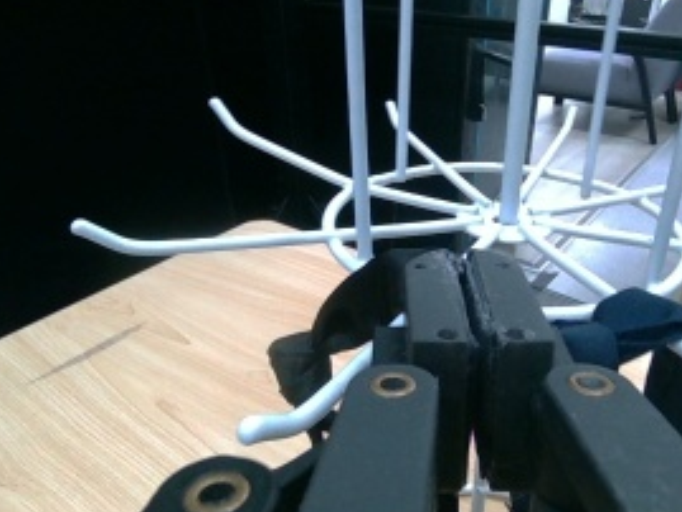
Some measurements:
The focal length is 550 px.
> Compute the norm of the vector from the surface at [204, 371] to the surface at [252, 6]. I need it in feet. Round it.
roughly 4ft
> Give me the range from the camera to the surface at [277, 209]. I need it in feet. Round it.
roughly 5ft
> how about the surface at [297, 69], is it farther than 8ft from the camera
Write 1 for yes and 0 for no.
0
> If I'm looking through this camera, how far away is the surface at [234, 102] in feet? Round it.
roughly 5ft
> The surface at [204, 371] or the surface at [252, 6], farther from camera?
the surface at [252, 6]
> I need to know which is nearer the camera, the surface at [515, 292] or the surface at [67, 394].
the surface at [515, 292]
